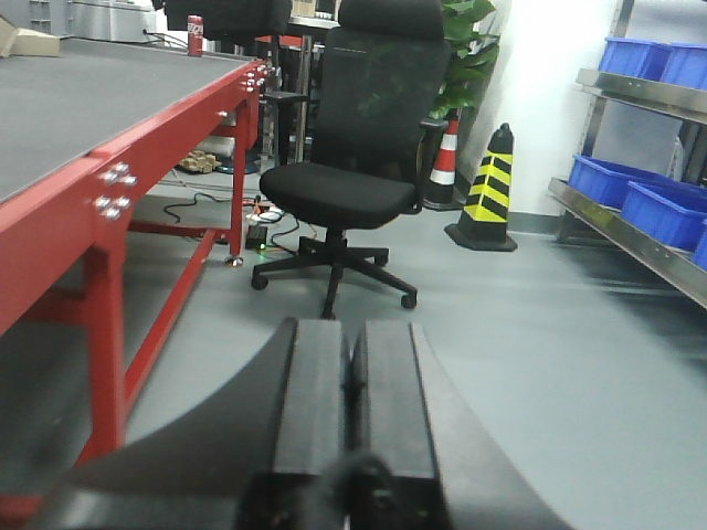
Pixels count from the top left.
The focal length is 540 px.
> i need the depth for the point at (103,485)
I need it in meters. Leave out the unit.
0.06
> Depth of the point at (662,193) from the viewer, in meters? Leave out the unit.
2.22
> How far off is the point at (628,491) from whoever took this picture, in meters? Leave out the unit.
1.31
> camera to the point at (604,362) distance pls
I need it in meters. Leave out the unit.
1.84
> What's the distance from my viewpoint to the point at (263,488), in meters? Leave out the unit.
0.07
